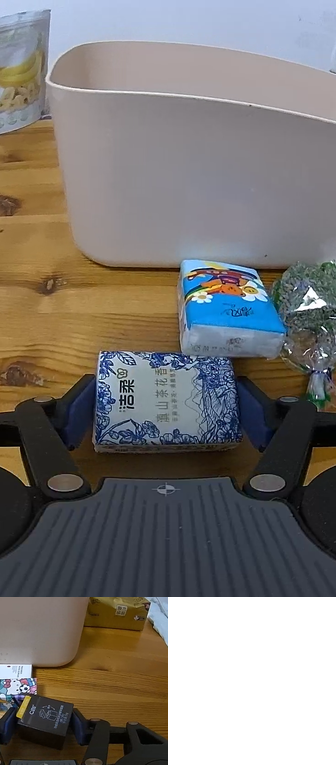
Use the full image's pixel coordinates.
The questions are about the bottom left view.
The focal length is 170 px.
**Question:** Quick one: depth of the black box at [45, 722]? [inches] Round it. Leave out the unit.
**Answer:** 5

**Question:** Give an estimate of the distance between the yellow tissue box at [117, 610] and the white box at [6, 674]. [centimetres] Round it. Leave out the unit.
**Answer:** 21

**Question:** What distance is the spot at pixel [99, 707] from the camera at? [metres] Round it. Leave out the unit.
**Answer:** 0.19

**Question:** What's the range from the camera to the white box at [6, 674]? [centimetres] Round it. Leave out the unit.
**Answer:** 17

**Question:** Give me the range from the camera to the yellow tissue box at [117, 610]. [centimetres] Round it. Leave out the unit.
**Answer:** 28

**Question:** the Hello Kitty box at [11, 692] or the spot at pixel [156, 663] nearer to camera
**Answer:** Hello Kitty box at [11, 692]

